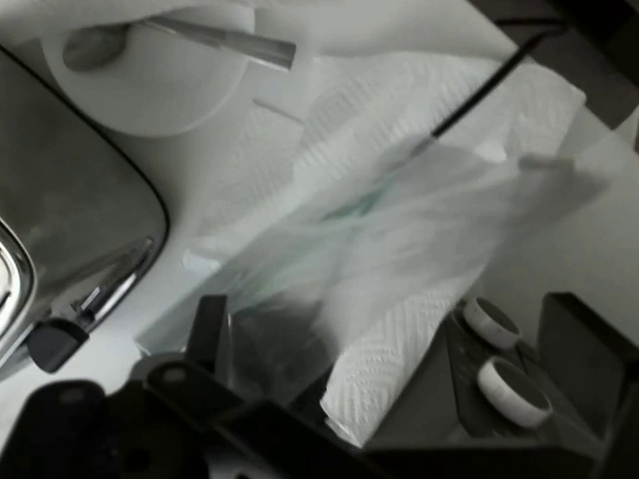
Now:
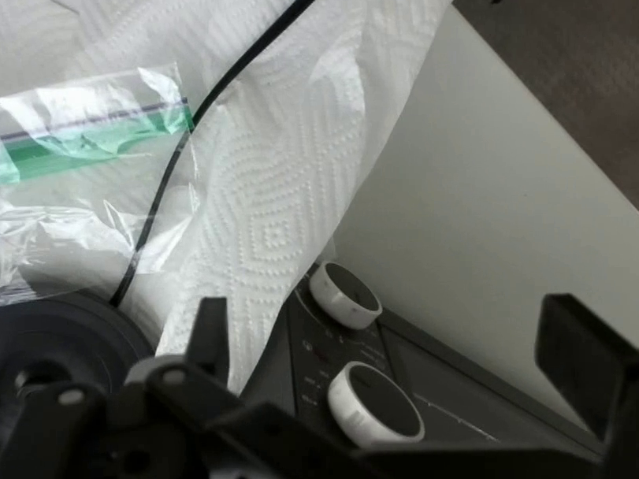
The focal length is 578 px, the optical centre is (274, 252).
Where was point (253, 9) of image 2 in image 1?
[426, 116]
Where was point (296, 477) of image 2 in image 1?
on the gripper
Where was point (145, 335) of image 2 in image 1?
[326, 349]
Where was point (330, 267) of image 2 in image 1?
[480, 300]
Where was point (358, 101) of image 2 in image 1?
[504, 177]
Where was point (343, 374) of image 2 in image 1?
[488, 363]
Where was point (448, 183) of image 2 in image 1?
[584, 246]
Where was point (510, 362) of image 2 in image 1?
out of view
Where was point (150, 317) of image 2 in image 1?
[334, 341]
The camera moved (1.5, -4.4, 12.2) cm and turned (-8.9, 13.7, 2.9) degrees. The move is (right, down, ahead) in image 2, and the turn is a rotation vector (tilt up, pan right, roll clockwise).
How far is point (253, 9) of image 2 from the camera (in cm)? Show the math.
Same point in image 1: (426, 116)
Lens distortion: small
Without the rotation = (426, 116) rotated by (8.9, -13.7, -2.9) degrees = (279, 18)
Disparity in x = 279 − 253 = 26 px
Pixels from centre = 279 − 274 = 5 px
Depth = (focal length × move right − pixels from centre × move ahead) ÷ disparity = (578 × 1.5 − 5 × 12.2) ÷ 26 = (867 − 61) ÷ 26 = 806 ÷ 26 = 31.0 cm
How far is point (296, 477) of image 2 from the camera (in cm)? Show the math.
Same point in image 1: it moves with the camera, so can't triangulate
Estimated depth ≈ 8.2 cm
